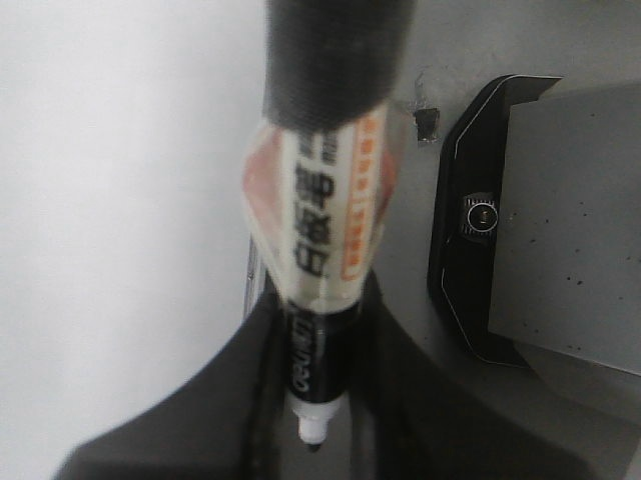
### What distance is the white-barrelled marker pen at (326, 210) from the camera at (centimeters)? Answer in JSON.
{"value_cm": 7.6}

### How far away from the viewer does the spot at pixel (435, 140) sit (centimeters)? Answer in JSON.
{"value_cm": 100.4}

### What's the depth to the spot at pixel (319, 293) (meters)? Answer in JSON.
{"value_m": 0.087}

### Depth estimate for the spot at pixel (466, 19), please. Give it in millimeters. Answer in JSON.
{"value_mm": 997}

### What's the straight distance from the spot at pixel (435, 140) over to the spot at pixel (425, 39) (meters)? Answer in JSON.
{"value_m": 0.207}

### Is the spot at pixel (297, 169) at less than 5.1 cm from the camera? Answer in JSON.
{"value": false}

